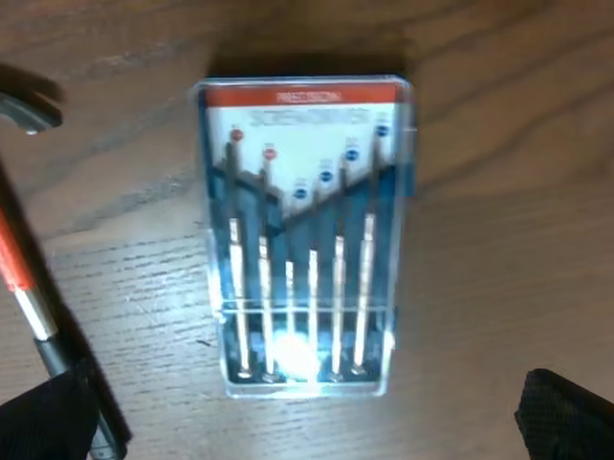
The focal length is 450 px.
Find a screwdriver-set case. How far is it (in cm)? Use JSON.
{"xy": [307, 234], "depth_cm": 16.9}
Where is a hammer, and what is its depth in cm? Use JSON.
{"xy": [7, 260], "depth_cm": 16.6}
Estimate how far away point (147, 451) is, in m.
0.229
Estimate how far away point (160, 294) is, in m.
0.187
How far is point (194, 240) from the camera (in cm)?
17.7
